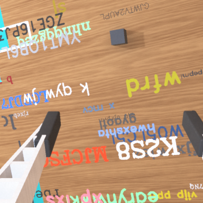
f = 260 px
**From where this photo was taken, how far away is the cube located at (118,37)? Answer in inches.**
15.2

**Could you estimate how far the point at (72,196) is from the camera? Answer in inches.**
18.6

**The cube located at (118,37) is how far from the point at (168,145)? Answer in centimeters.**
18.4

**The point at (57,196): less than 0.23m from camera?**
no

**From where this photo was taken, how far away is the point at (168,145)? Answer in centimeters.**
41.0

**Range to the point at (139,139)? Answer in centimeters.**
42.2

